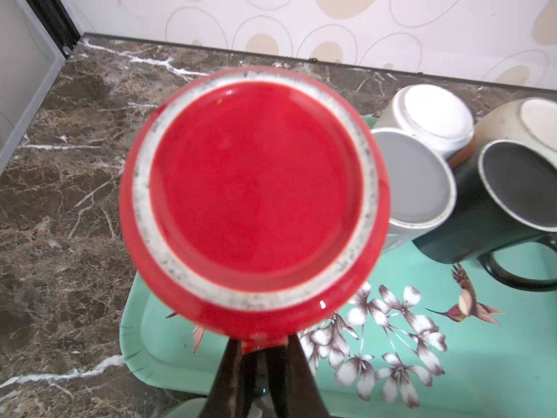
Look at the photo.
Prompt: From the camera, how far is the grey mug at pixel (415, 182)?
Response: 165 mm

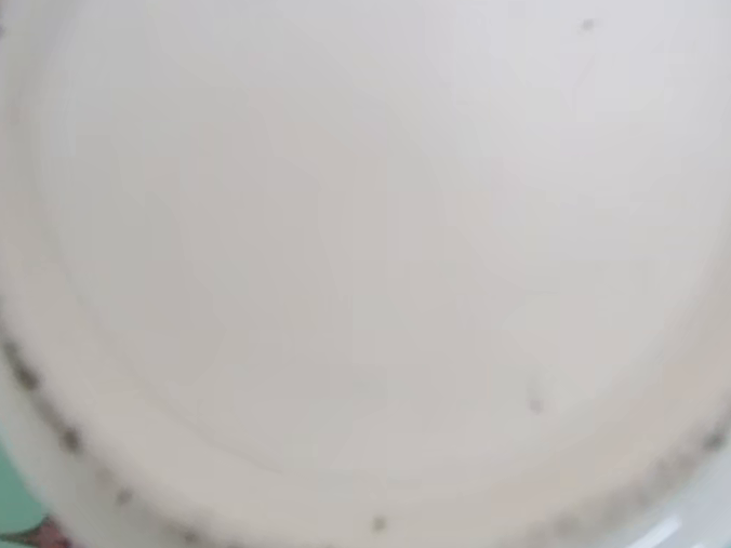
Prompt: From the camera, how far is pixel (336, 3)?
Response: 59 mm

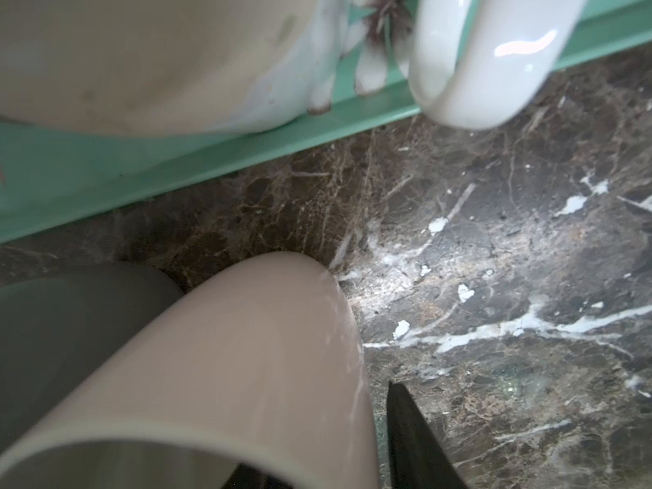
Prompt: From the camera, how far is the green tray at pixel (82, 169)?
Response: 134 mm

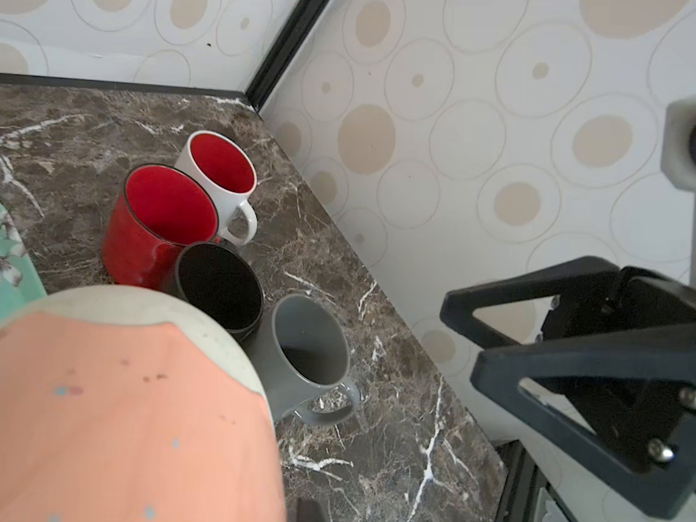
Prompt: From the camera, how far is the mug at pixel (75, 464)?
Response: 48 mm

